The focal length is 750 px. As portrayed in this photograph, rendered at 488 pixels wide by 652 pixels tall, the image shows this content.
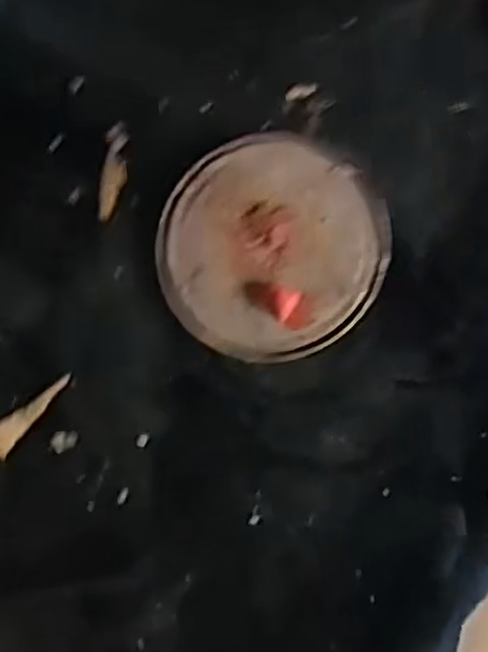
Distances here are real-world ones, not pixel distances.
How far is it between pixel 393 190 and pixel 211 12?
0.185 metres

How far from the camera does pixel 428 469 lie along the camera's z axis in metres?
0.485

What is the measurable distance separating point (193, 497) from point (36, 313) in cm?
17.1

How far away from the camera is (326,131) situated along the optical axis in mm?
520

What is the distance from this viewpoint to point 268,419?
1.639ft

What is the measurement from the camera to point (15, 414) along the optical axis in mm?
529

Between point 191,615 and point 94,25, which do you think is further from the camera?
point 94,25

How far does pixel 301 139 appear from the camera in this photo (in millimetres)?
519

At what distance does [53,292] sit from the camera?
1.778ft

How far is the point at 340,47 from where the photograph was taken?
0.531 m

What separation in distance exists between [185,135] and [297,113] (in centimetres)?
8.2

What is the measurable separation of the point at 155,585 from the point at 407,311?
248mm

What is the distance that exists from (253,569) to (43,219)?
0.941 feet

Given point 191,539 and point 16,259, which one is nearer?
point 191,539

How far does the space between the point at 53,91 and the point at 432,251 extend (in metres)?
0.297

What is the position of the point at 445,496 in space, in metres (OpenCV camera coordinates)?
(0.130, 0.110, 0.481)

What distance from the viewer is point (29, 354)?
0.536 metres

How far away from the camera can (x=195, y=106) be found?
0.541 m

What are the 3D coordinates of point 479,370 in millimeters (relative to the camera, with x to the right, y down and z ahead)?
(155, 29, 487)

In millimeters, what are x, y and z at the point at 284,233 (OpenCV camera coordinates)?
(28, -63, 511)

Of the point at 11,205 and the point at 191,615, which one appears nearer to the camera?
the point at 191,615
